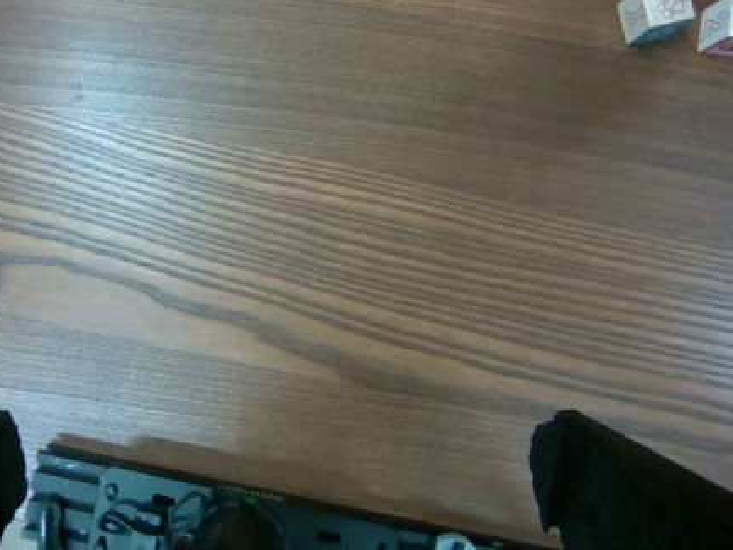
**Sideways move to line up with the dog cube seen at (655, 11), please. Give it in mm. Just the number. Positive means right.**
244

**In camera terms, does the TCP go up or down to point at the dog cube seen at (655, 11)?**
up

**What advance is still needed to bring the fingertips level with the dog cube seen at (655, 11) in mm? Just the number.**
322

